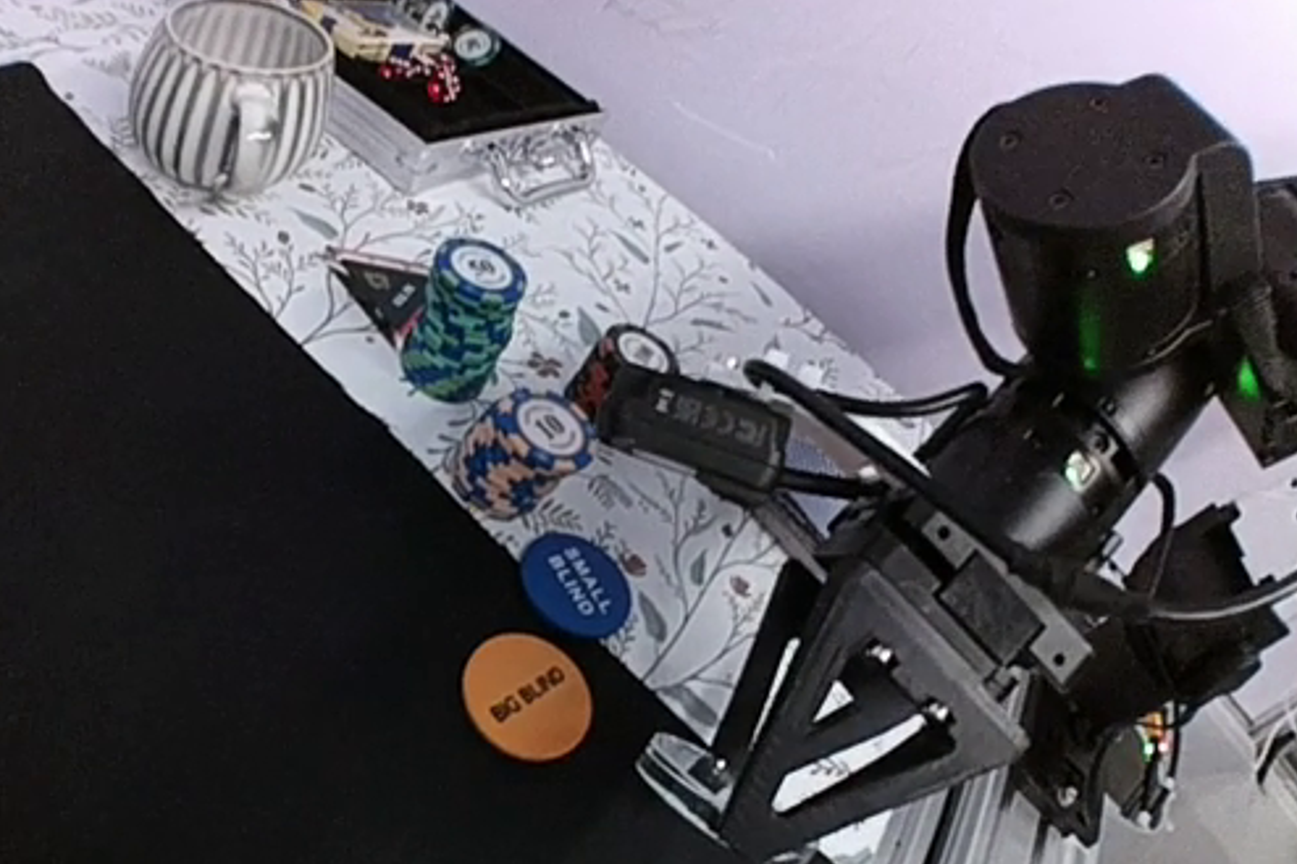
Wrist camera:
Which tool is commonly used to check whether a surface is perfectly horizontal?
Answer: A spirit level
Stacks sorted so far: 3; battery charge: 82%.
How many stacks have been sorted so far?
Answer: 3 stacks
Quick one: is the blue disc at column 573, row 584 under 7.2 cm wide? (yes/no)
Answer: yes
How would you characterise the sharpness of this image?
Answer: The image is somewhat soft, with fine details slightly blurred.
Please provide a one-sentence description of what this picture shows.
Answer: A black robotic device extends over a table with a floral-patterned covering and a black mat, on which game pieces, a striped mug and a silver case are arranged.
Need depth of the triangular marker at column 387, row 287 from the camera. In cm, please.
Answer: Measured from the camera, the triangular marker at column 387, row 287 is 39.4 cm away.
